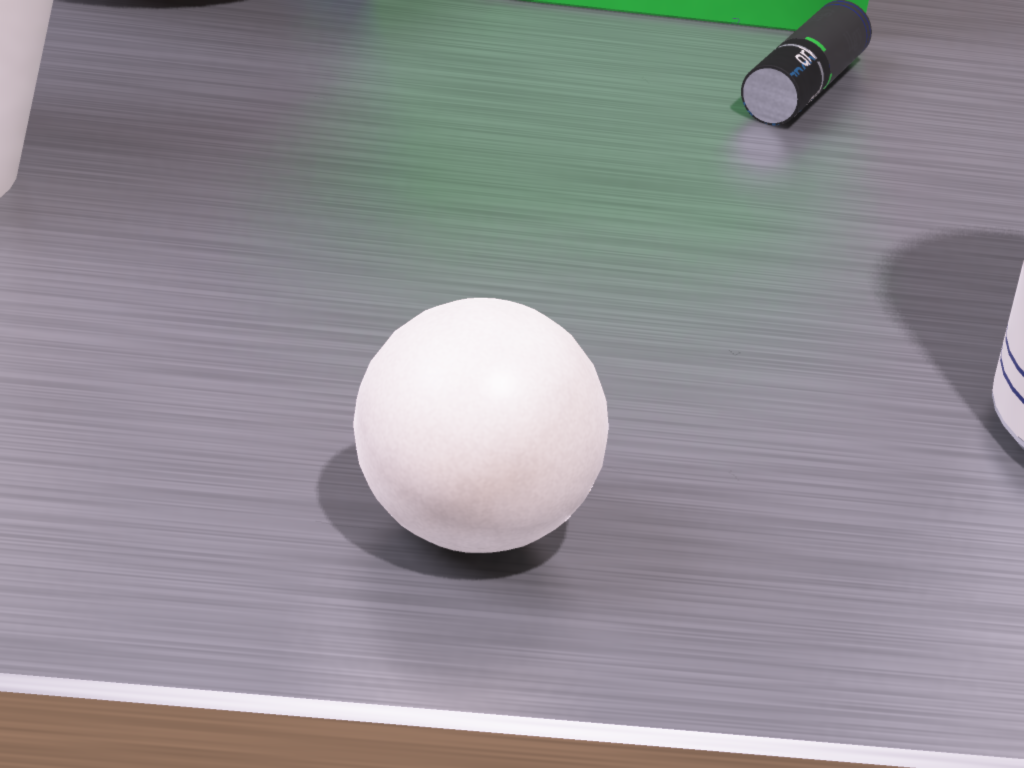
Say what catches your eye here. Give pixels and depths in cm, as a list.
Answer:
- battery (806, 62): 70.7 cm

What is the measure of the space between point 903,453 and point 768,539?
0.151 feet

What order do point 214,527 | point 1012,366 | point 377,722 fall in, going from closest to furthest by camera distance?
1. point 377,722
2. point 214,527
3. point 1012,366

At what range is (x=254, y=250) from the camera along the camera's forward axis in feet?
2.028

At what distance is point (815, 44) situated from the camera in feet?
2.345

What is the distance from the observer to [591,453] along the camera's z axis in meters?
0.518

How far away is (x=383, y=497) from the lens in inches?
20.51

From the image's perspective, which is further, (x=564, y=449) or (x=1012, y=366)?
(x=1012, y=366)

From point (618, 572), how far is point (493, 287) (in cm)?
10.1

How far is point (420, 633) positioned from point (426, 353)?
0.046m

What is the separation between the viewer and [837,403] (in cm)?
59.8

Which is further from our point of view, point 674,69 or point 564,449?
point 674,69

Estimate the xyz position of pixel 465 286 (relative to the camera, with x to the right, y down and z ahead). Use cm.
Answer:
(-0.9, -1.9, 61.8)

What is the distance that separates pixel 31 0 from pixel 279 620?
0.152 meters

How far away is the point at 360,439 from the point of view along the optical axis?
1.710 feet

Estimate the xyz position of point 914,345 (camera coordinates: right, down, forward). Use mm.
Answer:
(80, -8, 623)

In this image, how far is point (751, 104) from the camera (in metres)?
0.706

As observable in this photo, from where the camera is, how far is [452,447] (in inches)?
19.99
